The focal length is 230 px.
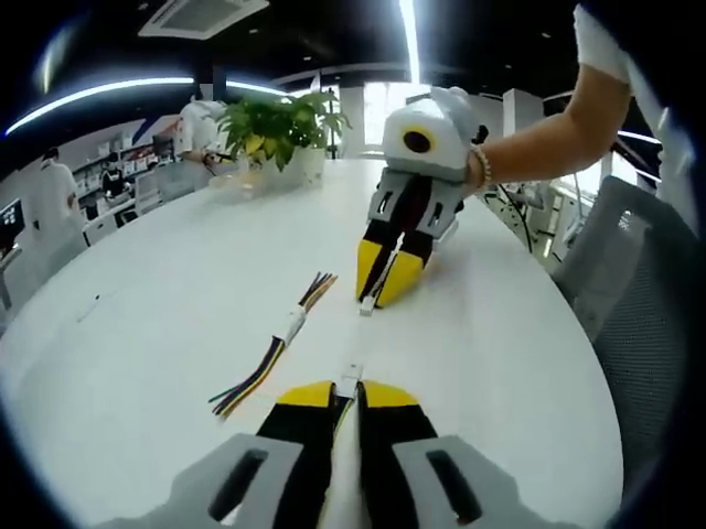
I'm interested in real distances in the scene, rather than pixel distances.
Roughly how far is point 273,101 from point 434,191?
1.802ft

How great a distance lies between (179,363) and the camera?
0.420 ft

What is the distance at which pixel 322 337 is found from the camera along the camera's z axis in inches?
6.26

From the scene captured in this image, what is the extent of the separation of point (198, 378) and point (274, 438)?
105mm

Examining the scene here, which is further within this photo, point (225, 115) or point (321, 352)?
point (225, 115)

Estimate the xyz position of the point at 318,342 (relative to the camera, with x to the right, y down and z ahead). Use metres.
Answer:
(-0.023, 0.047, 0.156)

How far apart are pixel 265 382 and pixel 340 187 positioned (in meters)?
0.576

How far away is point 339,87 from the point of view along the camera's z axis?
14.181 ft

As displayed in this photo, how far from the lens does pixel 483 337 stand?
5.92 inches

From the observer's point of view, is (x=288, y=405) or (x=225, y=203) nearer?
(x=288, y=405)

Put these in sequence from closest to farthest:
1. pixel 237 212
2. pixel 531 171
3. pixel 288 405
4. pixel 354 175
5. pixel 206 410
1. pixel 288 405
2. pixel 206 410
3. pixel 531 171
4. pixel 237 212
5. pixel 354 175

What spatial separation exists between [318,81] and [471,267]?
223.7cm

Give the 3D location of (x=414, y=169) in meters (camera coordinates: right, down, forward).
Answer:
(0.058, -0.095, 0.192)

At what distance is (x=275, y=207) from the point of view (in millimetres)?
459

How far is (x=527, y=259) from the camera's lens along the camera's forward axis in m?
0.257

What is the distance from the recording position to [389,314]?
178mm

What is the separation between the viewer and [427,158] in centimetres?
17.0
